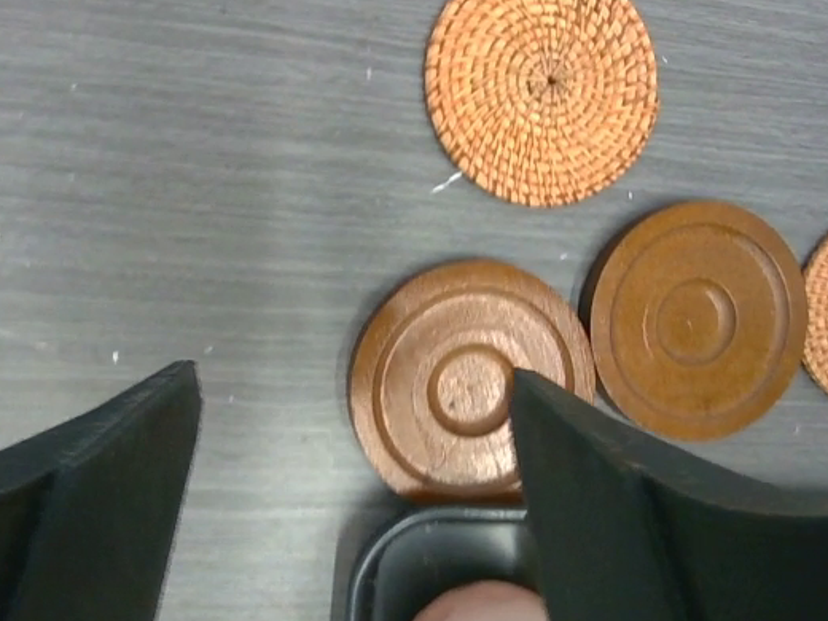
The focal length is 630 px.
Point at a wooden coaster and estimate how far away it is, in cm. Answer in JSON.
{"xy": [699, 303], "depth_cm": 28.4}
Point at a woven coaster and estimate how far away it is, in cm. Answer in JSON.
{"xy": [540, 58], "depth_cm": 26.6}
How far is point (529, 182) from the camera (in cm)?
26.8
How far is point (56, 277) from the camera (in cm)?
24.5
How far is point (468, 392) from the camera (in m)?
0.268
